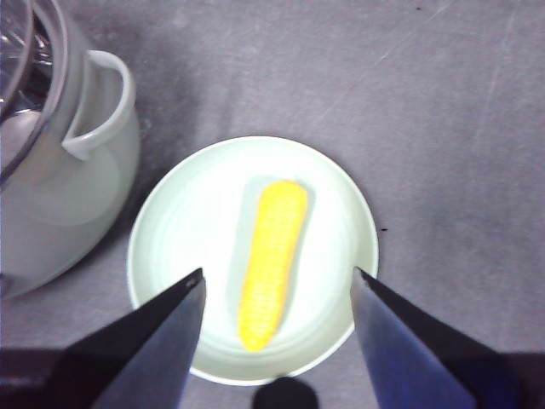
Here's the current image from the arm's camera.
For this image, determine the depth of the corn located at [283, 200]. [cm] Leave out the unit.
30.1
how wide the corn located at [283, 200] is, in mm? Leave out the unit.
31
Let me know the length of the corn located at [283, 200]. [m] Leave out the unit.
0.131
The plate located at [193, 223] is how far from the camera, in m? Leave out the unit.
0.335
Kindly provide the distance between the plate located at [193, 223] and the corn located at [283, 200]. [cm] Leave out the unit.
8.7
